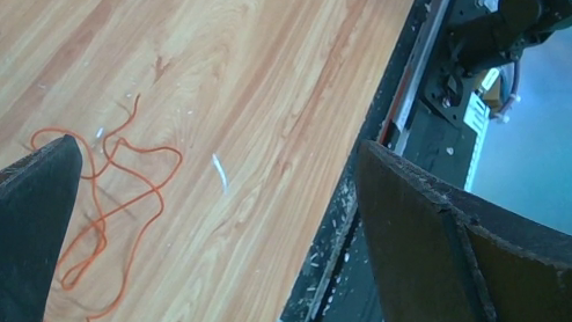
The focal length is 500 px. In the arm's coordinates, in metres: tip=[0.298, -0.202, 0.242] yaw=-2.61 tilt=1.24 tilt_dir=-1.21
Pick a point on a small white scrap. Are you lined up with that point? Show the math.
Small white scrap: at (215, 161)
Going straight down, the gripper lands at: (62, 205)
Offset right in the image ~ 0.122 m
Offset up in the image ~ 0.041 m
Image right, in the arm's axes = (cos(yaw), sin(yaw)) = (cos(-2.61), sin(-2.61)) = (-0.862, -0.507)
Image up, in the arm's axes = (-sin(yaw), cos(yaw)) = (0.507, -0.862)
Move = offset right * image right + offset up * image up = 0.122 * (-0.862, -0.507) + 0.041 * (0.507, -0.862) = (-0.084, -0.097) m
Target = tip + move = (0.298, -0.202) + (-0.084, -0.097) = (0.214, -0.299) m
Distance to move = sqrt((-0.084)**2 + (-0.097)**2) = 0.128 m
Lined up (within 0.02 m)? 0.128 >= 0.02, so no
